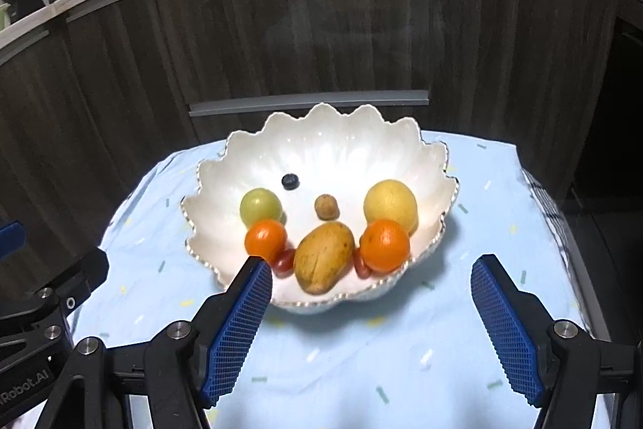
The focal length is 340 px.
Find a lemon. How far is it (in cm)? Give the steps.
Position in the image: (388, 198)
Edge pixels: (365, 197), (417, 210)
Size in the image = sqrt((417 - 365)^2 + (210 - 197)^2) = 54 px
True size ≈ 5.2 cm
Depth = focal length * true size / size in the image = 340 * 5.2 / 54 = 32.7 cm
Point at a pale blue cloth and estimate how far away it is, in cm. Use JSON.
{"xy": [386, 402], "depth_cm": 22.5}
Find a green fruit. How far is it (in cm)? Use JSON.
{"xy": [259, 203], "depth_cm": 34.4}
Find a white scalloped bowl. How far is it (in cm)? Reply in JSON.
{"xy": [339, 155], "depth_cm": 44.4}
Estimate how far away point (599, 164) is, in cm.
66.7
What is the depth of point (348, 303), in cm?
29.6
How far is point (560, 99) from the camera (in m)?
0.703
